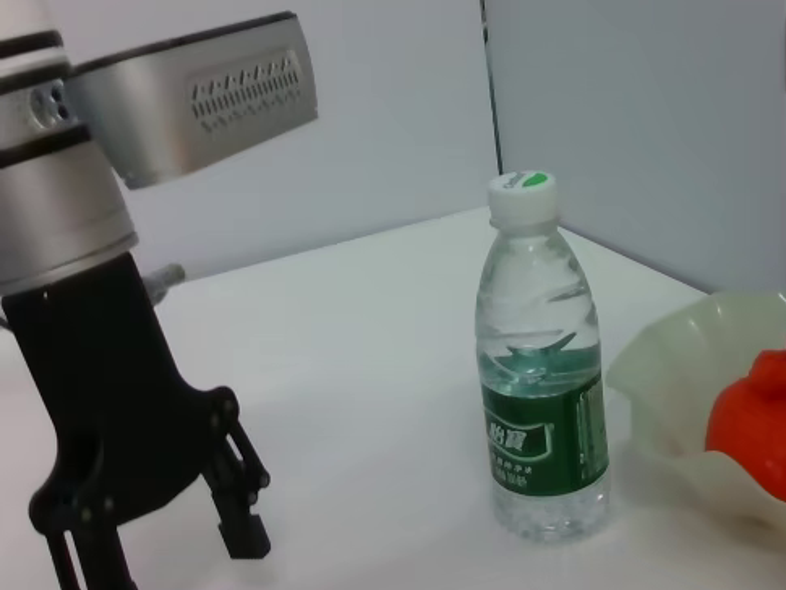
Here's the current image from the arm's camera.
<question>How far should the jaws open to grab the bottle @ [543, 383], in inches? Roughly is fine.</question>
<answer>Approximately 2 inches.</answer>
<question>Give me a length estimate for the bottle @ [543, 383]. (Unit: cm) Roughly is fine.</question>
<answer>Approximately 18 centimeters.</answer>
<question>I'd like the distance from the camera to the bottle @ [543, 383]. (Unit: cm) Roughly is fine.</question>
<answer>Approximately 45 centimeters.</answer>
